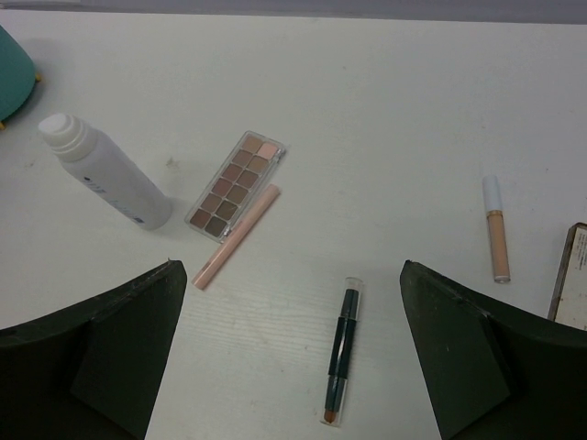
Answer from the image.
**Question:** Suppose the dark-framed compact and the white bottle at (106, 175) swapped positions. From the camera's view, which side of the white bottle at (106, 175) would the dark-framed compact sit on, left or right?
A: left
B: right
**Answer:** A

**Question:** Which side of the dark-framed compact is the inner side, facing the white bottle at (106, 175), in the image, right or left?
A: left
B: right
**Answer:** A

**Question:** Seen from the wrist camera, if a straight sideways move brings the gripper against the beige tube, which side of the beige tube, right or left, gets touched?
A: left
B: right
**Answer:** A

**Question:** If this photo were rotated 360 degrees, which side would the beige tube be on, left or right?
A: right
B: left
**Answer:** A

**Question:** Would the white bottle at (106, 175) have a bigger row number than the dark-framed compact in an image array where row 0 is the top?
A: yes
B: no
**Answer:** B

